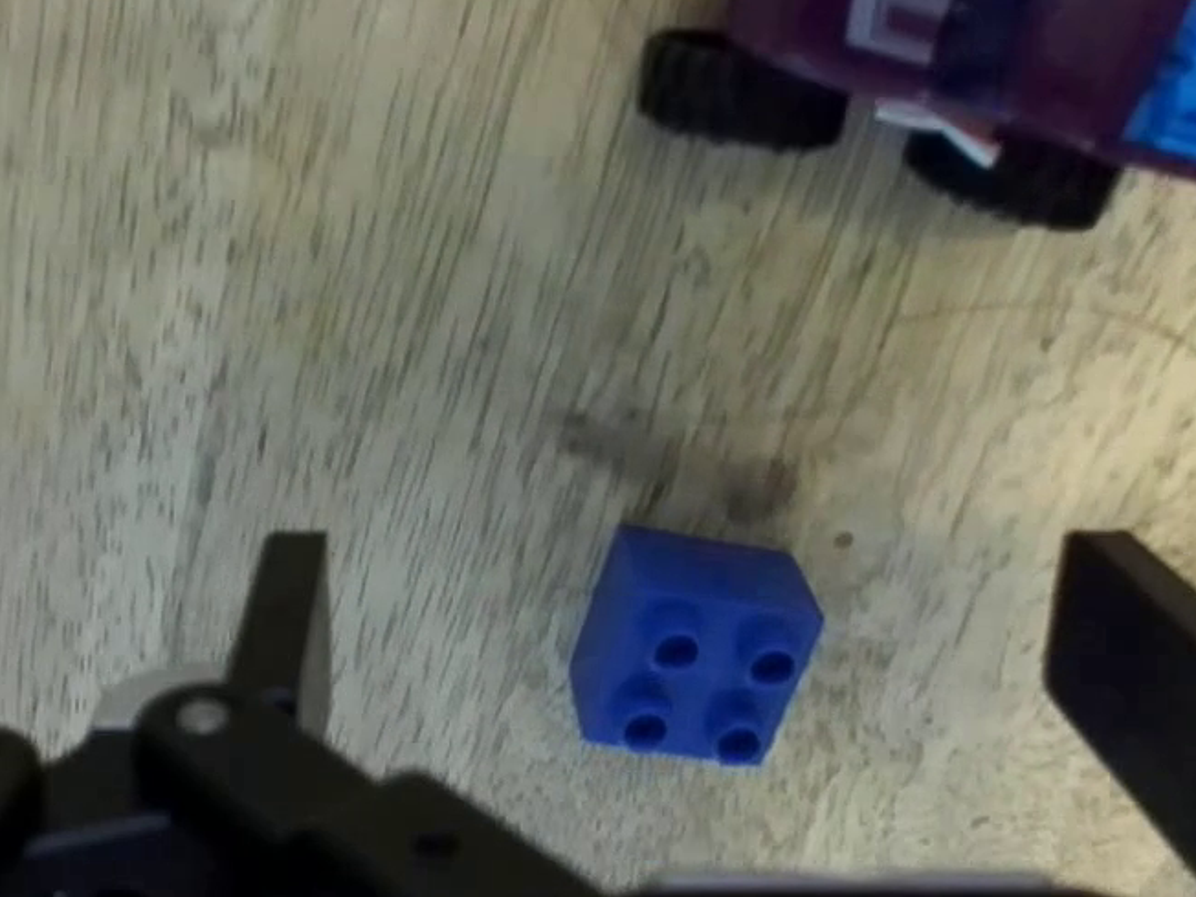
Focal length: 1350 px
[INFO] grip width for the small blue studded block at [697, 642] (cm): 3.7
